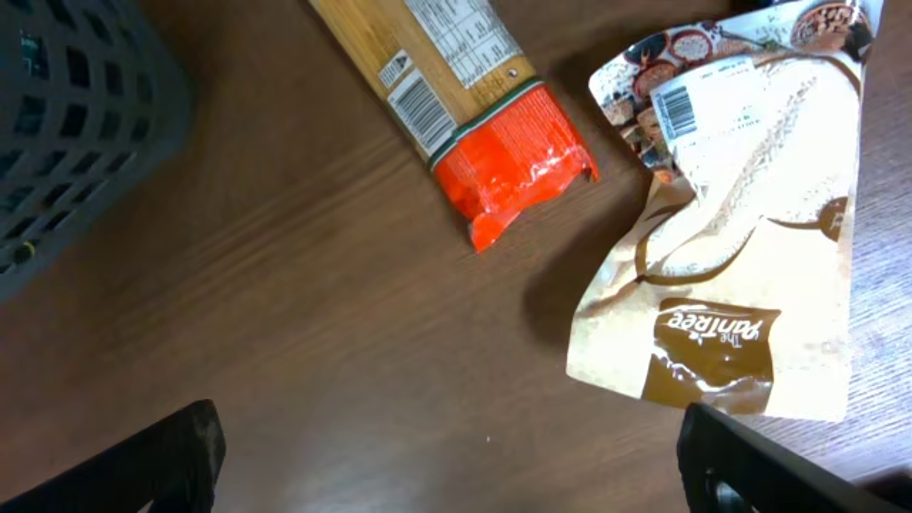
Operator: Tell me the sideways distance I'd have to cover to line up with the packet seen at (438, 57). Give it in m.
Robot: Left: 0.009 meters
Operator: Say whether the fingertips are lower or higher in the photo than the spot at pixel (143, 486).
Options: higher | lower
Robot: higher
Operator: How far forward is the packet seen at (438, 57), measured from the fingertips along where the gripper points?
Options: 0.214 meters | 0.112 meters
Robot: 0.214 meters
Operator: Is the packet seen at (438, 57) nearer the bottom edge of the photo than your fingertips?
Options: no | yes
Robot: no
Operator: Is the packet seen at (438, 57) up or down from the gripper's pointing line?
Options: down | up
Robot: up
